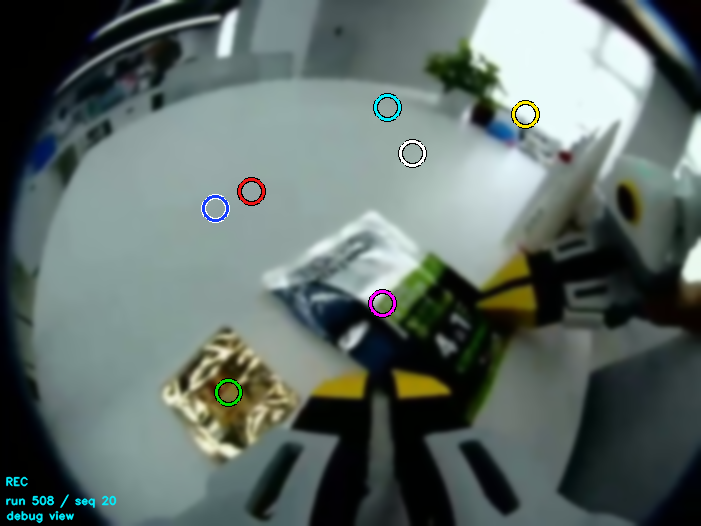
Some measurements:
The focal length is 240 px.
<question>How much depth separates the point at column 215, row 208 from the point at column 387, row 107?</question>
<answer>38.3 cm</answer>
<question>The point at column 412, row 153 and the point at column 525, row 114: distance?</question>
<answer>203.5 cm</answer>
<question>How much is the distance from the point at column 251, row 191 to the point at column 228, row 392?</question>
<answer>17.8 cm</answer>
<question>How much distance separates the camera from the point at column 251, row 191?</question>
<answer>21.0 cm</answer>
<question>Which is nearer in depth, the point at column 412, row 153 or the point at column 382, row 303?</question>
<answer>the point at column 382, row 303</answer>
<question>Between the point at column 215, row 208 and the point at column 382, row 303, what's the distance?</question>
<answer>16.8 cm</answer>
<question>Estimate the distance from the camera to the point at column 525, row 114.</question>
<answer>132.2 cm</answer>
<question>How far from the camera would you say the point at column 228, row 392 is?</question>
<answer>10.1 cm</answer>
